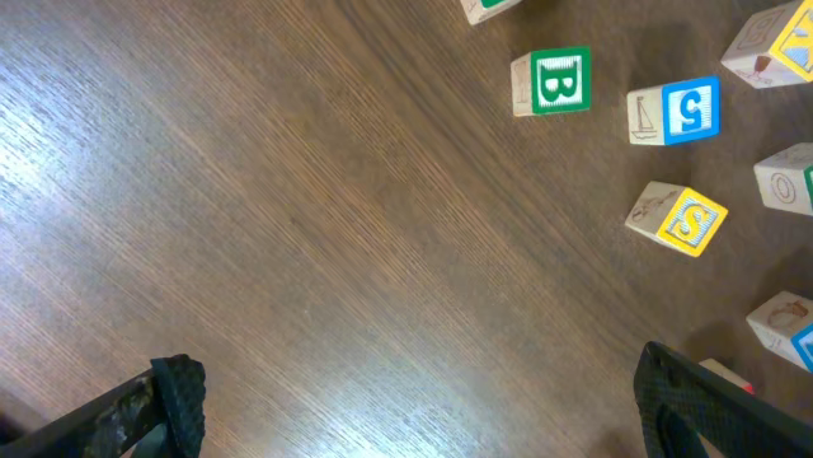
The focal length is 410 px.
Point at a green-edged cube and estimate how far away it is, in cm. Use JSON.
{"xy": [551, 70], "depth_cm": 20.1}
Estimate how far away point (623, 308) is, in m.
0.266
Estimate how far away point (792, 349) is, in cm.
24.8
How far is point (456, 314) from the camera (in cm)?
26.0
